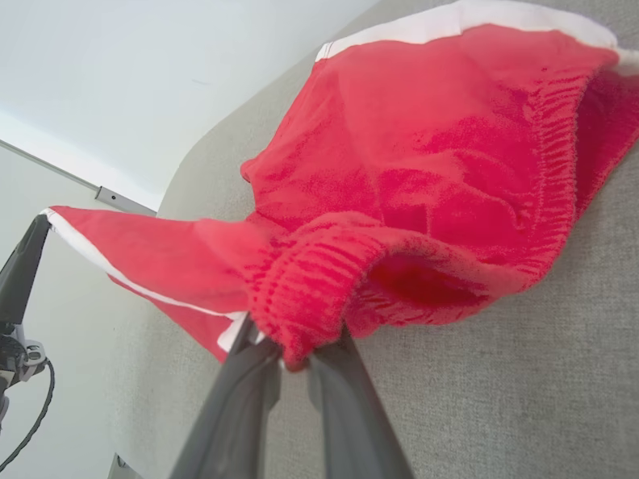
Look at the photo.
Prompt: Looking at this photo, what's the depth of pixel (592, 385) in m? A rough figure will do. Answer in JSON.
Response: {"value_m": 0.12}

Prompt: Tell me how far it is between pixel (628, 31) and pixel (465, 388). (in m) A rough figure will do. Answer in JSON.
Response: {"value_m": 0.14}

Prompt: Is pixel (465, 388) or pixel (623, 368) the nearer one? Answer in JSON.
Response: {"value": "pixel (623, 368)"}

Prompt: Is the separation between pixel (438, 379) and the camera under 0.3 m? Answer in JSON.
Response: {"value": true}

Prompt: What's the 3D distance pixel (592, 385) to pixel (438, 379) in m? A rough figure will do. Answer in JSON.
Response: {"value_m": 0.05}

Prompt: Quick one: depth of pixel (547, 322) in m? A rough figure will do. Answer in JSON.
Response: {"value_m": 0.13}

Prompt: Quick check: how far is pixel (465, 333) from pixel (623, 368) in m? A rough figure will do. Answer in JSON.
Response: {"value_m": 0.05}

